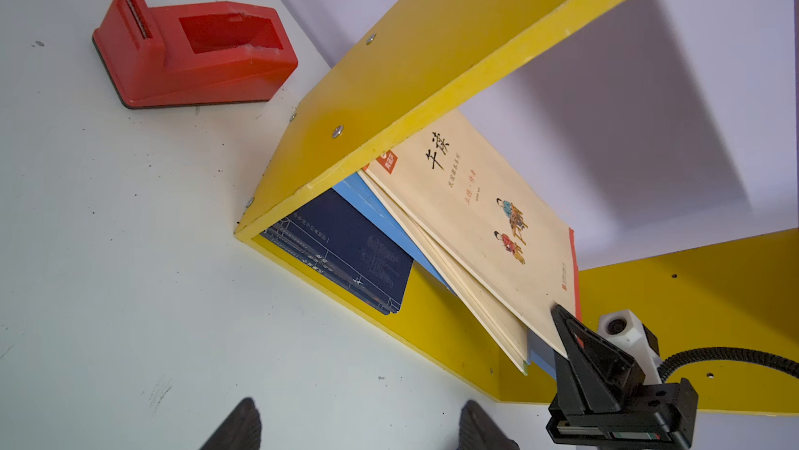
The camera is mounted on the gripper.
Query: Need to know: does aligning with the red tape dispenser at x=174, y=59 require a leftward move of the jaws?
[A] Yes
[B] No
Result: A
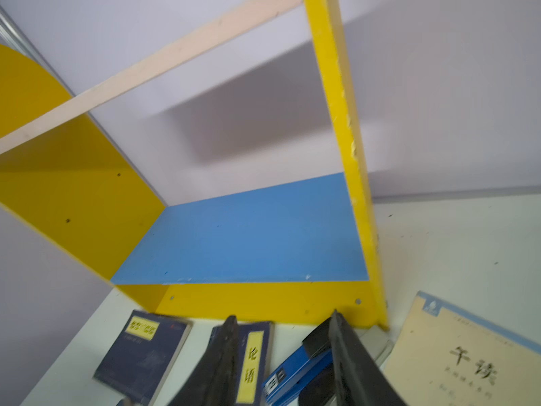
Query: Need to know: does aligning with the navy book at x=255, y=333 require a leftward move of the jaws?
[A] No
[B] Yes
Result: B
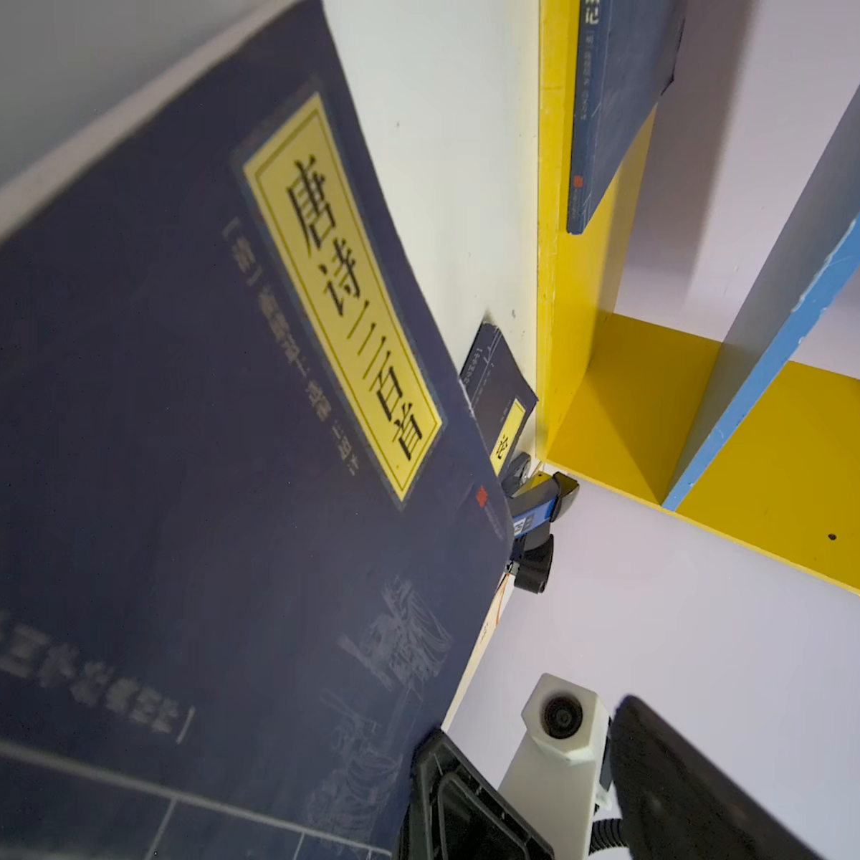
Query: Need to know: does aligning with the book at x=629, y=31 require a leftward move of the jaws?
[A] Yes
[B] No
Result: B
